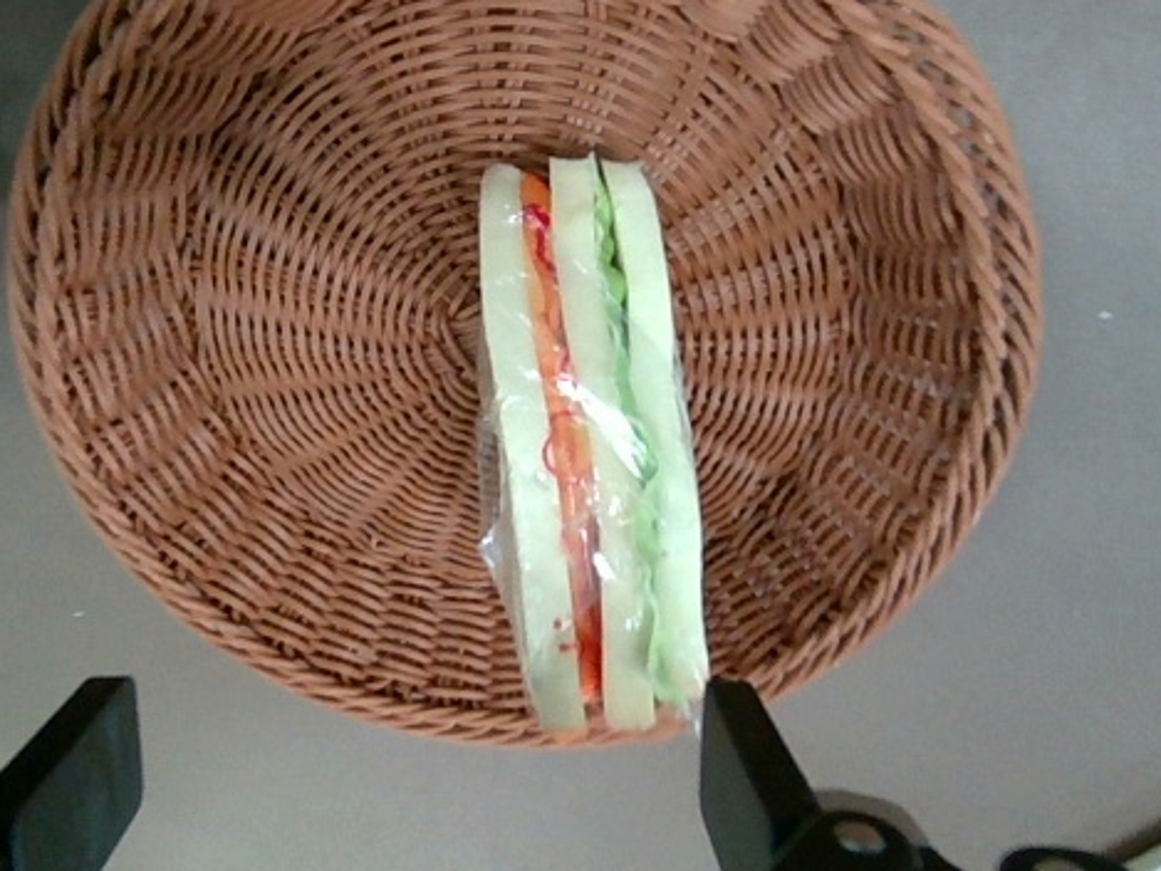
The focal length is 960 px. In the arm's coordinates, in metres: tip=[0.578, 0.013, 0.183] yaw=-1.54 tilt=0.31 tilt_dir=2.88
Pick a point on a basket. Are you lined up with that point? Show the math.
Basket: pixel (199, 270)
Where the gripper would land: (484, 412)
Offset right in the image ≈ -0.103 m
Offset up in the image ≈ 0.011 m
Image right, in the arm's axes = (cos(yaw), sin(yaw)) = (cos(-1.54), sin(-1.54)) = (0.031, -1.000)
Image up, in the arm's axes = (-sin(yaw), cos(yaw)) = (1.000, 0.031)
Move = offset right · image right + offset up · image up = -0.103 · (0.031, -1.000) + 0.011 · (1.000, 0.031) = (0.008, 0.103) m
Target = tip + move = (0.578, 0.013) + (0.008, 0.103) = (0.586, 0.116) m
Distance to move = √(0.008² + 0.103²) = 0.103 m
Lined up (within 0.02 m)? 0.103 ≥ 0.02, so no
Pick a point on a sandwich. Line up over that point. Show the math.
Sandwich: pixel (587, 446)
Where the gripper would land: (484, 412)
Offset right in the image ≈ 0.027 m
Offset up in the image ≈ -0.006 m
Image right, in the arm's axes = (cos(yaw), sin(yaw)) = (cos(-1.54), sin(-1.54)) = (0.031, -1.000)
Image up, in the arm's axes = (-sin(yaw), cos(yaw)) = (1.000, 0.031)
Move = offset right · image right + offset up · image up = 0.027 · (0.031, -1.000) + (-0.006) · (1.000, 0.031) = (-0.005, -0.027) m
Target = tip + move = (0.578, 0.013) + (-0.005, -0.027) = (0.573, -0.014) m
Distance to move = √((-0.005)² + (-0.027)²) = 0.027 m
Already lined up (within 0.02 m)? 0.027 ≥ 0.02, so no
